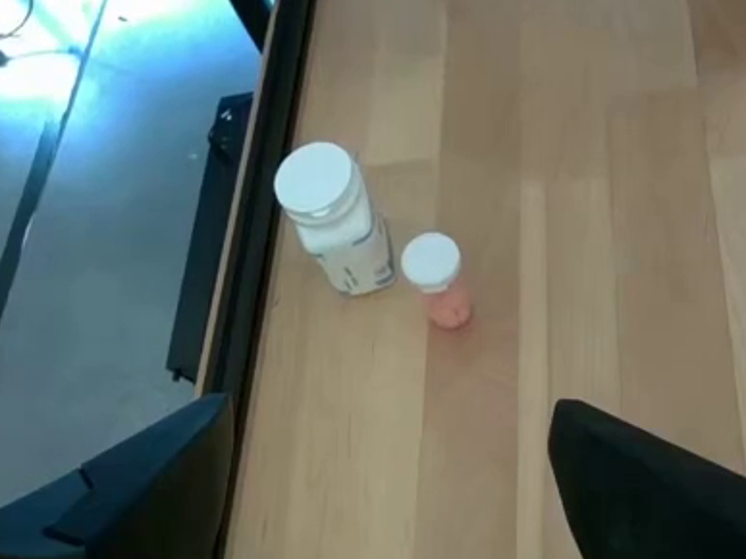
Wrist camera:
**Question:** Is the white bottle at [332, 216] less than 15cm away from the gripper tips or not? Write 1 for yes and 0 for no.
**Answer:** 0

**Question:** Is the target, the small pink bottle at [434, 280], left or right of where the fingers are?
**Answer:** Right.

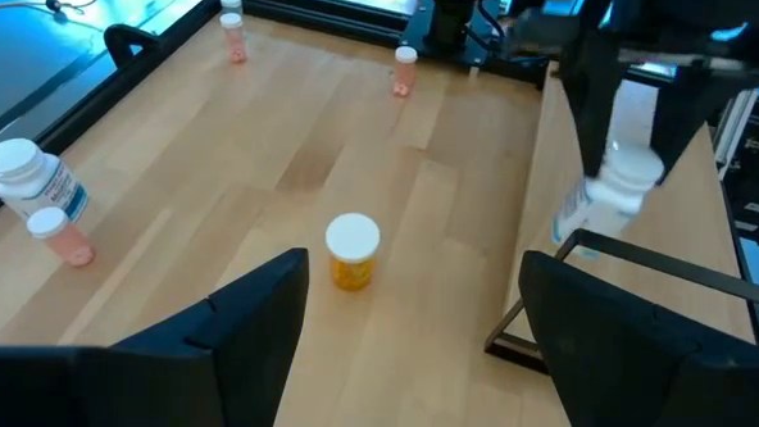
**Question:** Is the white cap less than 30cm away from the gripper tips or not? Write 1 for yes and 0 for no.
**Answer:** 1

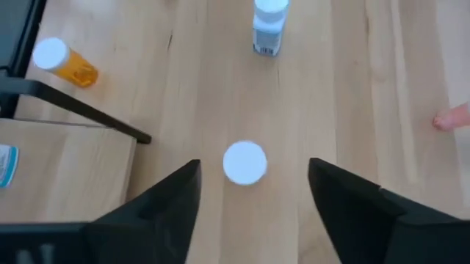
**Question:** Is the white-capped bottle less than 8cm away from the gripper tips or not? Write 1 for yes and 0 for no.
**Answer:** 0

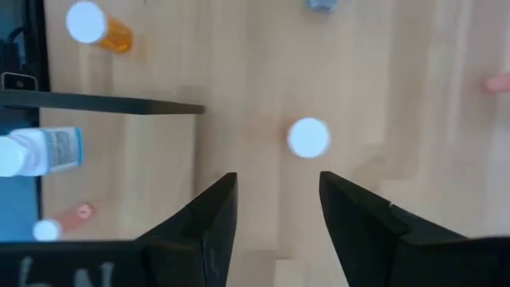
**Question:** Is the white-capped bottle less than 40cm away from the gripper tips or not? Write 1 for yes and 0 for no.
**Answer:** 1

